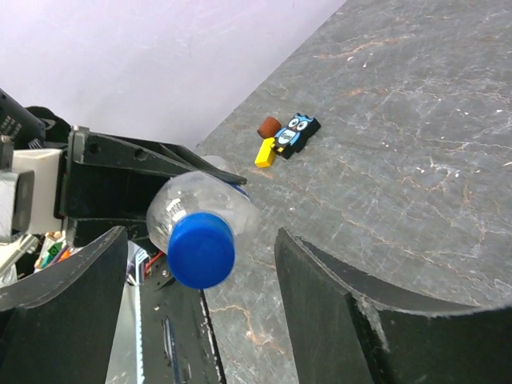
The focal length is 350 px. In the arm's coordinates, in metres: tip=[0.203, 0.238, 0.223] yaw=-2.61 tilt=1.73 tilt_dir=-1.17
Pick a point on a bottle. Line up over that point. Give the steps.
Bottle: pixel (202, 216)
Spot straight below the gripper: (201, 231)
Offset right in the image ≈ -0.001 m
Offset up in the image ≈ 0.011 m
Image right, in the arm's axes = (cos(yaw), sin(yaw)) = (cos(-2.61), sin(-2.61)) = (-0.862, -0.507)
Image up, in the arm's axes = (-sin(yaw), cos(yaw)) = (0.507, -0.862)
Move = offset right · image right + offset up · image up = -0.001 · (-0.862, -0.507) + 0.011 · (0.507, -0.862) = (0.006, -0.009) m
Goal = tip + move = (0.203, 0.238) + (0.006, -0.009) = (0.209, 0.229) m
Length of the move = √(0.006² + (-0.009)²) = 0.011 m
Lined up to begin with (within 0.02 m)? 0.011 < 0.02, so yes
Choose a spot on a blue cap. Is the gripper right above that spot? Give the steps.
Blue cap: pixel (200, 255)
Spot straight below the gripper: (201, 231)
Offset right in the image ≈ -0.005 m
Offset up in the image ≈ -0.008 m
Image right, in the arm's axes = (cos(yaw), sin(yaw)) = (cos(-2.61), sin(-2.61)) = (-0.862, -0.507)
Image up, in the arm's axes = (-sin(yaw), cos(yaw)) = (0.507, -0.862)
Move = offset right · image right + offset up · image up = -0.005 · (-0.862, -0.507) + (-0.008) · (0.507, -0.862) = (0.000, 0.009) m
Goal = tip + move = (0.203, 0.238) + (0.000, 0.009) = (0.203, 0.247) m
Length of the move = √(0.000² + 0.009²) = 0.009 m
Lined up (within 0.02 m)? 0.009 < 0.02, so yes
